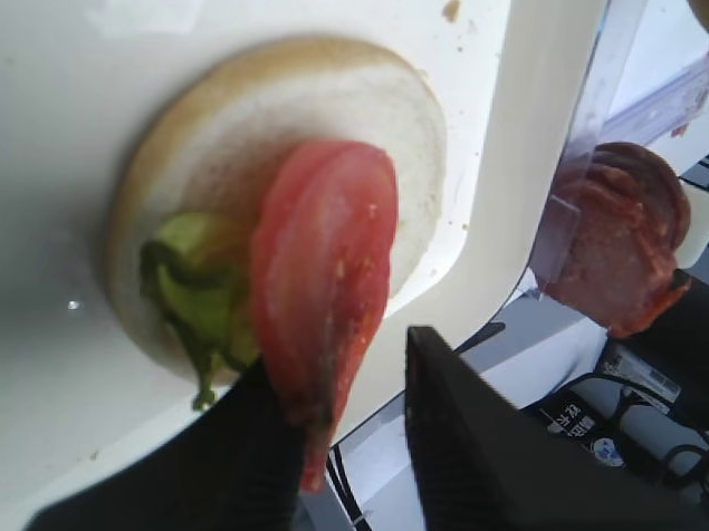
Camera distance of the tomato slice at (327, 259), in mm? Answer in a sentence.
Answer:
The range from the camera to the tomato slice at (327, 259) is 98 mm.
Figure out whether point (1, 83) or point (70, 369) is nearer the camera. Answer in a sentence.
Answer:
Weighing point (70, 369) against point (1, 83) for camera distance, the nearer is point (1, 83).
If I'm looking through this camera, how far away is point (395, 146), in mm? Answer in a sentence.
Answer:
The depth at point (395, 146) is 134 mm.
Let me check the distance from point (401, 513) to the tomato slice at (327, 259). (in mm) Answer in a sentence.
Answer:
As the crow flies, point (401, 513) to the tomato slice at (327, 259) is 624 mm.
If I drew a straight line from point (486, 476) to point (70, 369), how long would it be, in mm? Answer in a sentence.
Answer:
The Euclidean distance from point (486, 476) to point (70, 369) measures 101 mm.
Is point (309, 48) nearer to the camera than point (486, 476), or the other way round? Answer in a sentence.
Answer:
Looking at point (486, 476) and point (309, 48), what sits nearer the lens is point (486, 476).
